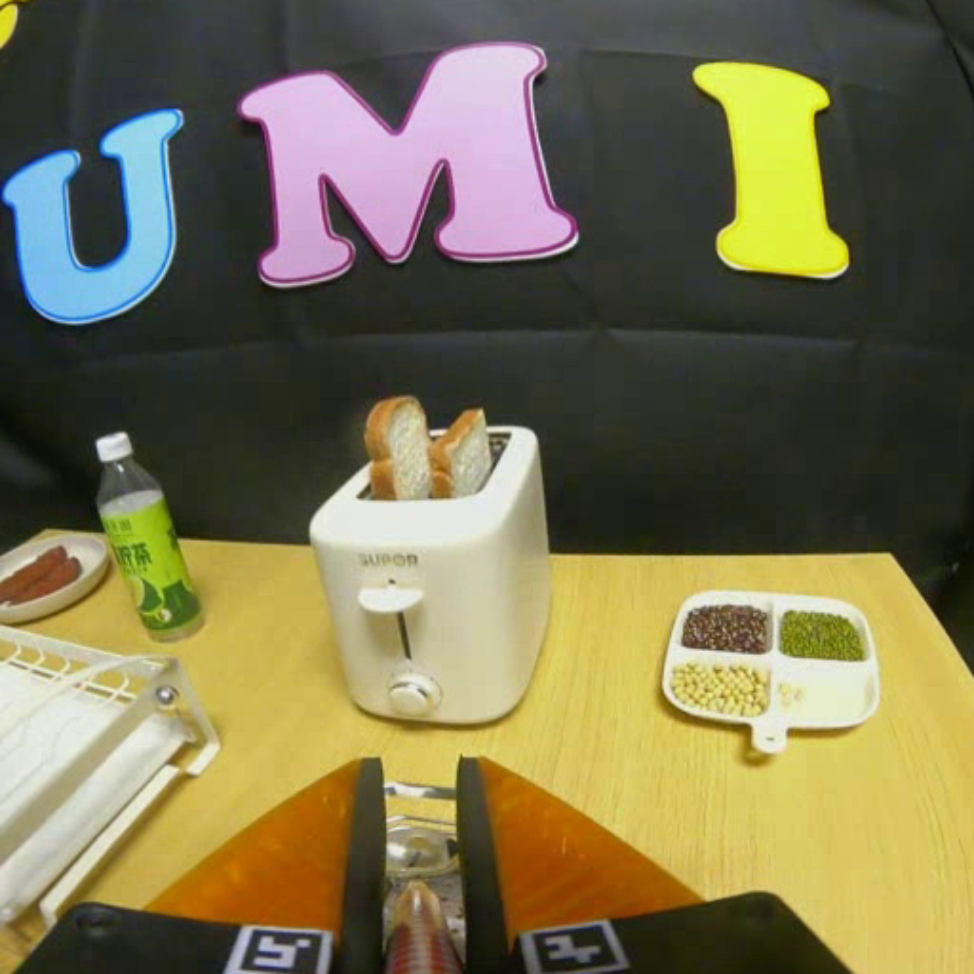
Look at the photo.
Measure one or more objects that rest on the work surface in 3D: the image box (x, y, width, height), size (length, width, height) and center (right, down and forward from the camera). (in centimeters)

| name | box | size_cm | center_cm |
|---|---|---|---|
| white divided plate | [662, 590, 219, 163] | [16.9, 8.7, 1.9] | [19.6, 15.9, 36.9] |

